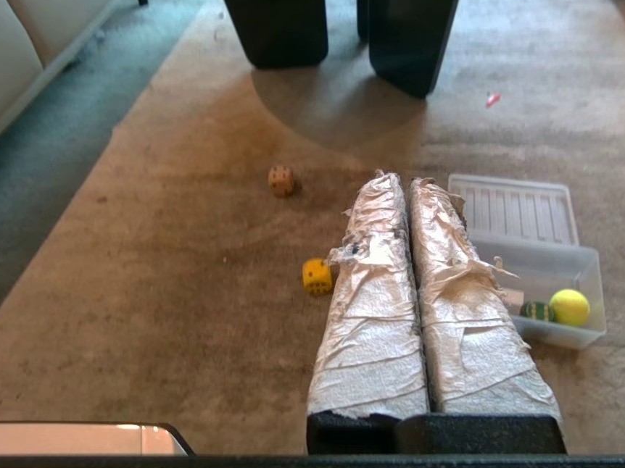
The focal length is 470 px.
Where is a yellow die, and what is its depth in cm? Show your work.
Position in the image: (315, 271)
Edge pixels: (315, 258), (319, 295)
Size in the image = √((319 − 315)² + (295 − 258)²) = 37 px
Real size ≈ 6.8 cm
Depth = focal length × real size / size in the image = 470 × 6.8 / 37 = 86.4 cm
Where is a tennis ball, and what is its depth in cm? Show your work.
Position in the image: (570, 306)
Edge pixels: (565, 324), (574, 290)
Size in the image = √((574 − 565)² + (324 − 290)²) = 35 px
Real size ≈ 6.0 cm
Depth = focal length × real size / size in the image = 470 × 6.0 / 35 = 80.6 cm
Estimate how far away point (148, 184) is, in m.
1.081
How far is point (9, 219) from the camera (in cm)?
101.3
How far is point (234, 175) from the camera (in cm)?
109.6
